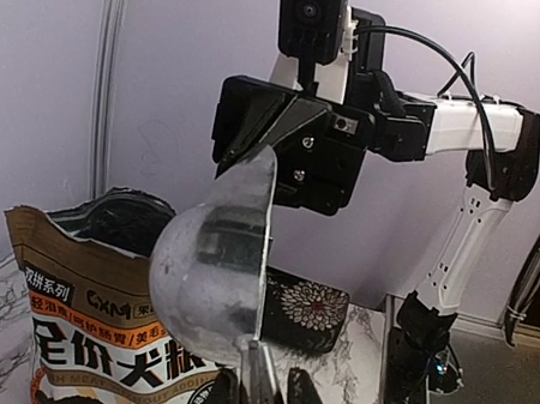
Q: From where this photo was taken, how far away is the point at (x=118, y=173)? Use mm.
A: 938 mm.
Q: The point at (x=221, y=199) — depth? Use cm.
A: 13.7 cm.
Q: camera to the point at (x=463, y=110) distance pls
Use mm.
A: 380 mm.
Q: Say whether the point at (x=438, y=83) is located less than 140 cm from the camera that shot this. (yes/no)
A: Yes.
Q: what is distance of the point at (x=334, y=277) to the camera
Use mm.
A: 867 mm.
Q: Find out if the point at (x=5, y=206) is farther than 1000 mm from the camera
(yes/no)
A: No.
